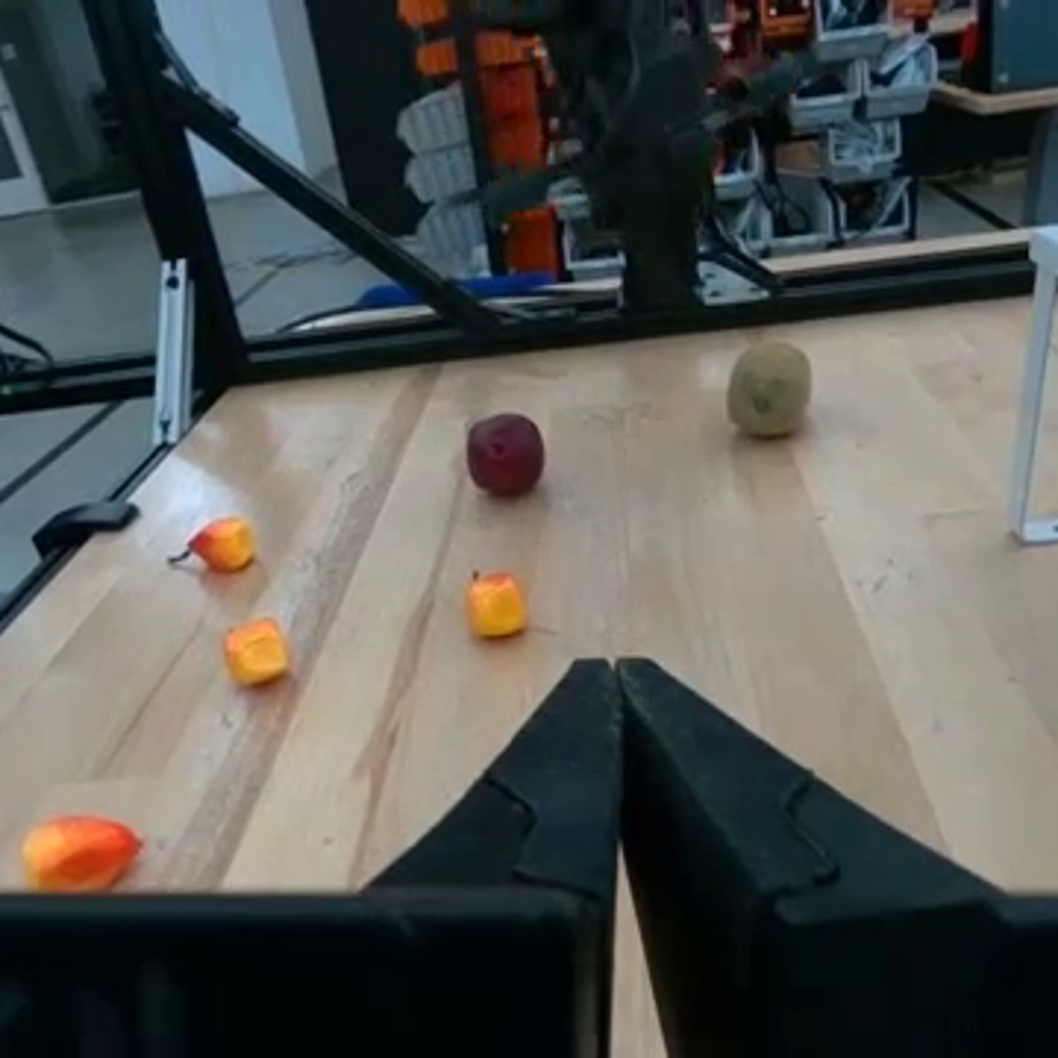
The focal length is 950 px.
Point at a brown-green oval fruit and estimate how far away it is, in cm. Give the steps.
Pixel: (768, 386)
Edge pixels: (769, 342), (769, 436)
Apparent size = 436 − 342 = 94 px
Physical size ≈ 5.4 cm
Depth = focal length × physical size / apparent size = 950 × 5.4 / 94 = 54.6 cm
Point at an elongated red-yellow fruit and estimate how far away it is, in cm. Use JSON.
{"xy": [83, 847], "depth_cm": 31.7}
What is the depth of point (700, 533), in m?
0.474
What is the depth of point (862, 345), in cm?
66.2
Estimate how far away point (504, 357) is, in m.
0.761
